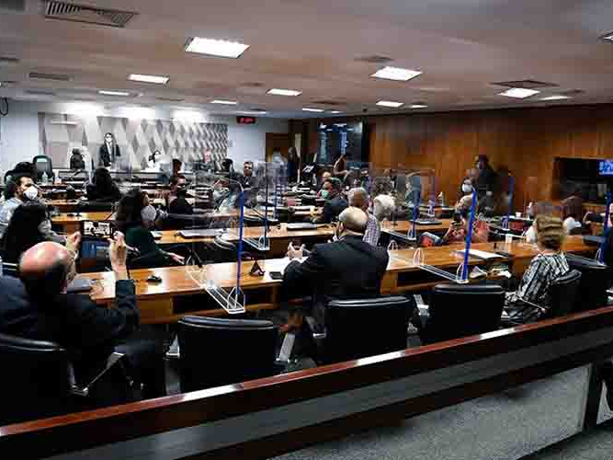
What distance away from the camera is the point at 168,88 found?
878 cm

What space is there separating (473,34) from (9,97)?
13.3 m

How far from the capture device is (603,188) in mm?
8180

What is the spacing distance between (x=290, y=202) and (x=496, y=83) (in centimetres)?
361

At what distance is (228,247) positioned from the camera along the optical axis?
4151 mm

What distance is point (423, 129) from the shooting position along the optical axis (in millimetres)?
11798

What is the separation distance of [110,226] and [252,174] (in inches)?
223

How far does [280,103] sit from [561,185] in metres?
5.93

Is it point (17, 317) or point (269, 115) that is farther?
point (269, 115)

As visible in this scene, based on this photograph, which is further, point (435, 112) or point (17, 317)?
point (435, 112)

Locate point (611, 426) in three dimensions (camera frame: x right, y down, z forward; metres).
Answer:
(1.52, 0.98, 2.36)

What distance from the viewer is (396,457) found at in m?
2.37

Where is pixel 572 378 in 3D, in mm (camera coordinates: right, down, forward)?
(1773, 992, 3183)

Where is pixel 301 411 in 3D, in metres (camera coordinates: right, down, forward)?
(-0.01, 0.54, 1.46)

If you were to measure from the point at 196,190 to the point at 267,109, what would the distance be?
4913mm

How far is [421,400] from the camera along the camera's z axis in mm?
1662

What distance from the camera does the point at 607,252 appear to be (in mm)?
4424

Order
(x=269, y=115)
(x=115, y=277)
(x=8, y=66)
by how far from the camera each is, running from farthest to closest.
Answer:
(x=269, y=115)
(x=8, y=66)
(x=115, y=277)

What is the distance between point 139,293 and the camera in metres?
3.06

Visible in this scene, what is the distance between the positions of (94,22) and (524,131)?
8.06 meters

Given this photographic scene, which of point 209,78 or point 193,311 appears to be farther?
point 209,78

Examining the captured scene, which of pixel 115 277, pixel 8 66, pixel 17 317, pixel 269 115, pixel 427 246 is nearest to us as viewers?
pixel 17 317

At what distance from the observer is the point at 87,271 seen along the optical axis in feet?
14.0
